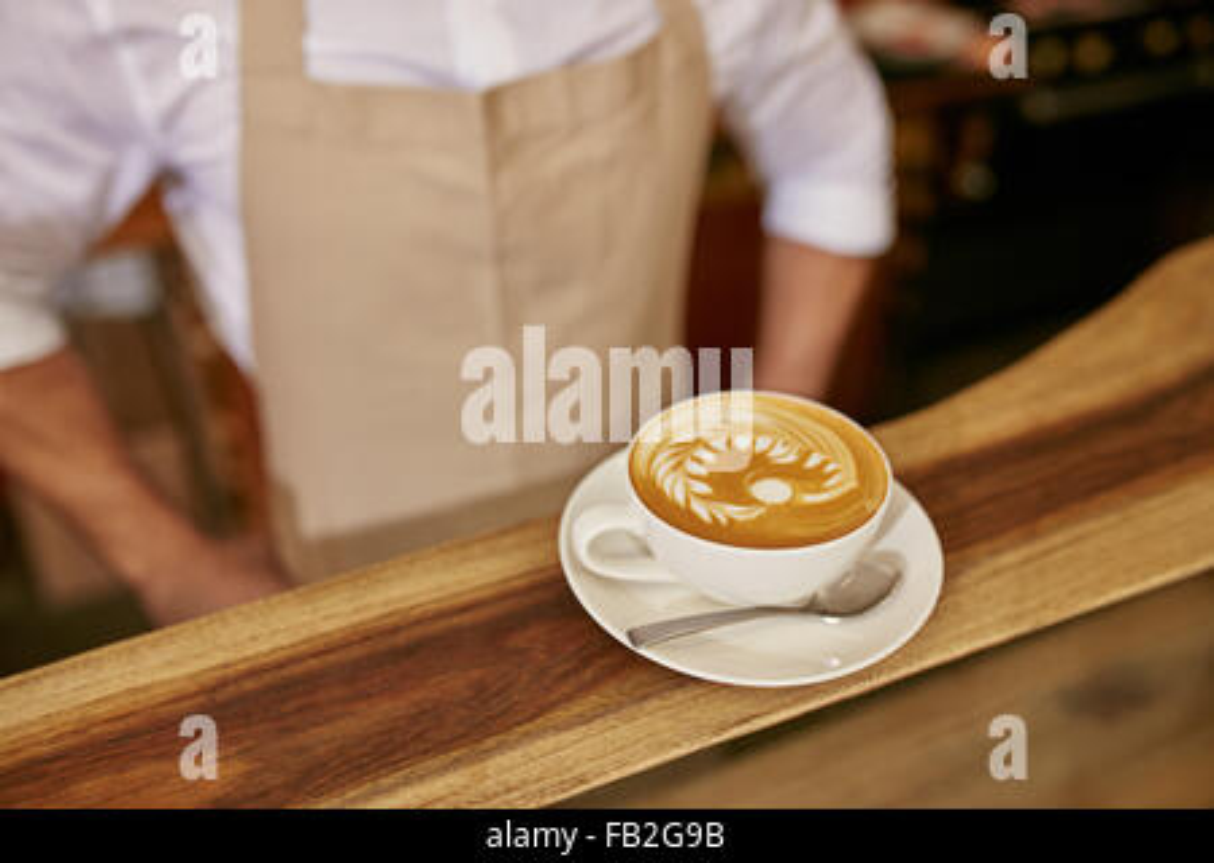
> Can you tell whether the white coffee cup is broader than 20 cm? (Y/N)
N
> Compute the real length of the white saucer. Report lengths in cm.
approximately 14.5 cm
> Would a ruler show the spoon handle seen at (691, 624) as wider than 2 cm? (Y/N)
N
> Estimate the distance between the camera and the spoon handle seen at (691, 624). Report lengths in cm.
approximately 71.2 cm
